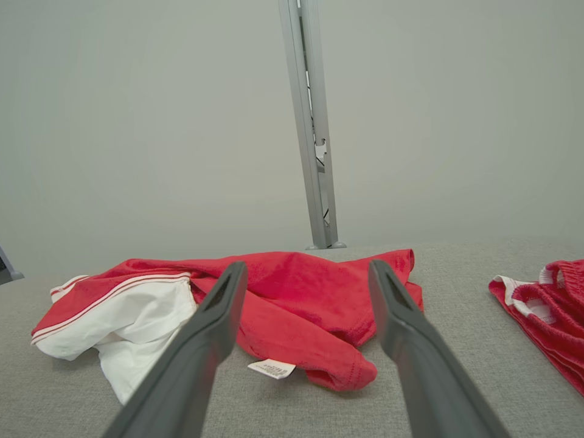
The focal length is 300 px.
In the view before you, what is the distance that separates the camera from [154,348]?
0.29 m

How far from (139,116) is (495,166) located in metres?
0.81

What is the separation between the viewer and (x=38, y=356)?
1.056ft

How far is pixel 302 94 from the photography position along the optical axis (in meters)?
0.65

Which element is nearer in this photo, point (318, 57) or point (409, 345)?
point (409, 345)

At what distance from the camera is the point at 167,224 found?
0.80 meters

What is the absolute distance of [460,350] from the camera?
241 millimetres

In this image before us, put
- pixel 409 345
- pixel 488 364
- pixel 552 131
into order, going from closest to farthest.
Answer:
1. pixel 409 345
2. pixel 488 364
3. pixel 552 131

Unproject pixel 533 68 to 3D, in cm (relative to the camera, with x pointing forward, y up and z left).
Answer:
(55.7, 29.4, -47.0)

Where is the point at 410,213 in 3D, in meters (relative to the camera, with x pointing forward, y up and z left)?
(0.710, 0.012, -0.281)

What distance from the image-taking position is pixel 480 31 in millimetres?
553

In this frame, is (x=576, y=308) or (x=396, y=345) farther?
(x=576, y=308)

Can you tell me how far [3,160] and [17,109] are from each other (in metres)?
0.15

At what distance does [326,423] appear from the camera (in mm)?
204

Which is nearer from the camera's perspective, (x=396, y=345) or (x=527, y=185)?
(x=396, y=345)

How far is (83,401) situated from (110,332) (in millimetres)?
58

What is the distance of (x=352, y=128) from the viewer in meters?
0.66

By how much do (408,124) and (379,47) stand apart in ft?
0.54

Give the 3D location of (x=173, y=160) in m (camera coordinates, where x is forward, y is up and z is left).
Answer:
(0.735, 0.141, 0.288)

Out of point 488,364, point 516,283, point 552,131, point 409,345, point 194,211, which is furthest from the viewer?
point 194,211

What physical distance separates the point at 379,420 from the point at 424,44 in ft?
2.11

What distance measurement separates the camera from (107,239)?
849mm

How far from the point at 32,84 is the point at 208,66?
17.18 inches
